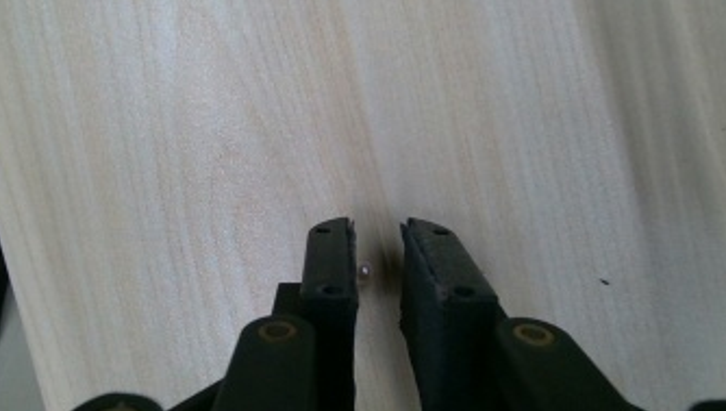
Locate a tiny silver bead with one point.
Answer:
(366, 272)

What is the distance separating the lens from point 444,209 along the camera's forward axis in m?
0.12

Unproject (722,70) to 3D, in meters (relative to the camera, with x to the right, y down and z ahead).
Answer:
(0.080, -0.030, 0.111)

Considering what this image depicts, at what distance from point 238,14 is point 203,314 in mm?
76

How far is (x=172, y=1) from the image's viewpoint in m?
0.12

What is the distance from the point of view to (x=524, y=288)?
0.12m

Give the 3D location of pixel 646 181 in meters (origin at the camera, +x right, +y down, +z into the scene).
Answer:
(0.065, -0.005, 0.113)

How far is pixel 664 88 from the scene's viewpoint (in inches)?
4.41

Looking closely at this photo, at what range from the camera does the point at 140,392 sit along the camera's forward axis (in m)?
0.12

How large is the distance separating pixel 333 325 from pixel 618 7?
3.82 inches

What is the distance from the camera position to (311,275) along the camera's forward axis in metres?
0.08

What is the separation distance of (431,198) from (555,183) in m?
0.03

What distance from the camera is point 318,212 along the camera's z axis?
0.12 metres

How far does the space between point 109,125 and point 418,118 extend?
7.9 cm

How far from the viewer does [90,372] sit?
0.399 feet
